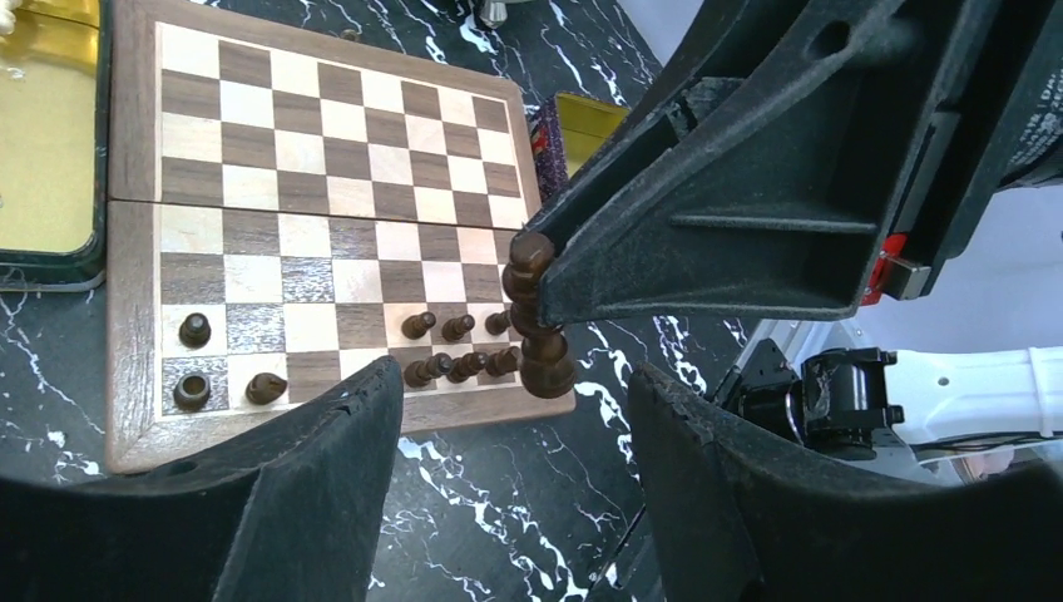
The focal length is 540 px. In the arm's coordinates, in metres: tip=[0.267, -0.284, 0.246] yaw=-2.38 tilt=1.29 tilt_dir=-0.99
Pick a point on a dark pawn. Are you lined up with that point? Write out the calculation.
Dark pawn: at (419, 322)
Where the gripper would land if lowered vertically: (512, 370)
Error right in the picture ≈ 0.042 m, ignoring height (the point only appears left of the landing spot because of the viewpoint)
Error up in the picture ≈ 0.075 m
Picture right, in the arm's axes = (cos(yaw), sin(yaw)) = (cos(-2.38), sin(-2.38)) = (-0.724, -0.690)
Picture up, in the arm's axes = (-sin(yaw), cos(yaw)) = (0.690, -0.724)
Move = error right × picture right + error up × picture up = 0.042 × (-0.724, -0.690) + 0.075 × (0.690, -0.724) = (0.021, -0.083) m
Goal = tip + move = (0.267, -0.284) + (0.021, -0.083) = (0.288, -0.367) m
Distance to move = √(0.021² + (-0.083)²) = 0.086 m
Lined up (within 0.02 m)? 0.086 ≥ 0.02, so no
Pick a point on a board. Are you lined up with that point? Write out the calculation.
Board: at (322, 203)
Where the gripper would land if lowered vertically: (512, 370)
Error right in the picture ≈ -0.022 m
Error up in the picture ≈ 0.149 m
Picture right, in the arm's axes = (cos(yaw), sin(yaw)) = (cos(-2.38), sin(-2.38)) = (-0.724, -0.690)
Picture up, in the arm's axes = (-sin(yaw), cos(yaw)) = (0.690, -0.724)
Move = error right × picture right + error up × picture up = -0.022 × (-0.724, -0.690) + 0.149 × (0.690, -0.724) = (0.119, -0.093) m
Goal = tip + move = (0.267, -0.284) + (0.119, -0.093) = (0.386, -0.377) m
Distance to move = √(0.119² + (-0.093)²) = 0.151 m
Lined up (within 0.02 m)? 0.151 ≥ 0.02, so no
